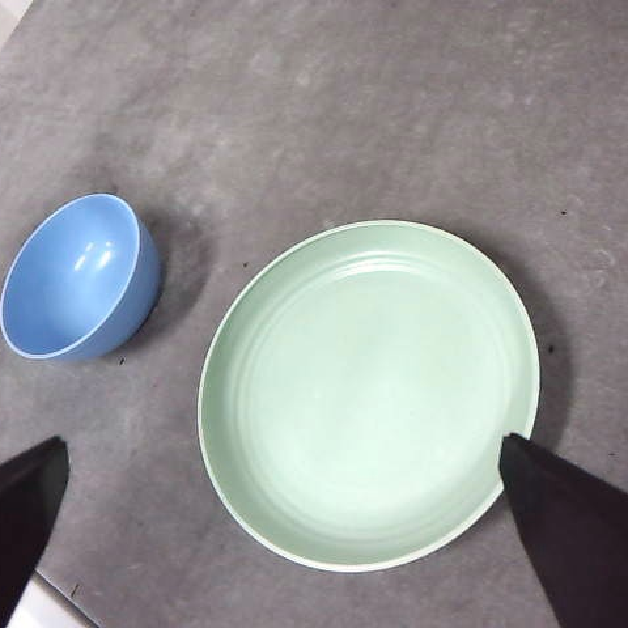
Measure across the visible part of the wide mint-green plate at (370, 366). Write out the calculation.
Physical size ≈ 19.7 cm
Edge pixels: (286, 556), (447, 233)
Size in the image = sqrt((447 - 286)^2 + (556 - 233)^2) = 361 px
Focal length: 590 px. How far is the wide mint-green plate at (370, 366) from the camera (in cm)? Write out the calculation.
Distance from the camera = focal length * physical size / size in the image = 590 * 19.7 / 361 = 32.2 cm
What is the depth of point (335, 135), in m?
0.444
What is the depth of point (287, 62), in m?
0.504
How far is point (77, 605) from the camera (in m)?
0.384
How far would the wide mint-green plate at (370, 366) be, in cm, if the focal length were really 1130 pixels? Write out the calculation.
Distance from the camera = focal length * physical size / size in the image = 1130 * 19.7 / 361 = 61.7 cm
